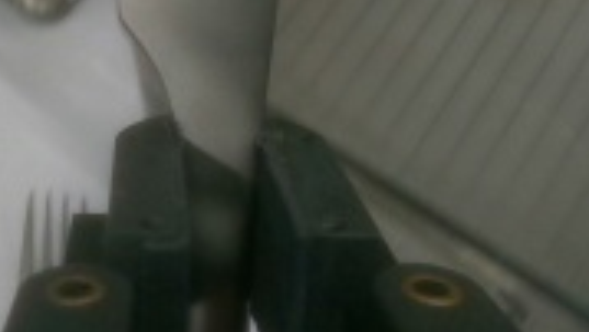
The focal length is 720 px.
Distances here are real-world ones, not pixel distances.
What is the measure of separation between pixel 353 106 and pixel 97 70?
0.295 ft

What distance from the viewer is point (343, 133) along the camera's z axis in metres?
0.25

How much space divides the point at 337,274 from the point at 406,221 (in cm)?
16.9

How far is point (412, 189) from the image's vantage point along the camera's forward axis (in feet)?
0.81

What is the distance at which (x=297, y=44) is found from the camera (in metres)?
0.26

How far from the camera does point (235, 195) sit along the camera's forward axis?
88 mm

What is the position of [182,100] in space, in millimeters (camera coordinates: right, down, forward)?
(-14, -8, 86)

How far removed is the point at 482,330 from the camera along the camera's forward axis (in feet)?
0.21

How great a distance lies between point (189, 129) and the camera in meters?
0.09

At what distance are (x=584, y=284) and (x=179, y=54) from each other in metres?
0.20

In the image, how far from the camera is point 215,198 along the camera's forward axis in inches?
3.45

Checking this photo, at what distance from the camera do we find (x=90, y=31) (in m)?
0.25

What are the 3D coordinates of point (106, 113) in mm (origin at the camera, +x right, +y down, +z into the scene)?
(-65, -18, 240)

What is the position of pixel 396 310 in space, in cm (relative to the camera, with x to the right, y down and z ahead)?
(0.8, 1.2, 6.6)

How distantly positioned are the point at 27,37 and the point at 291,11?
0.10 metres

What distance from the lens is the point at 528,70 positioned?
0.27 m

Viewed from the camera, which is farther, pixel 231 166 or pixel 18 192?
pixel 18 192

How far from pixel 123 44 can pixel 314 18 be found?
0.07m

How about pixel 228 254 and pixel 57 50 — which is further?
pixel 57 50

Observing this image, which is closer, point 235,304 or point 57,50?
point 235,304
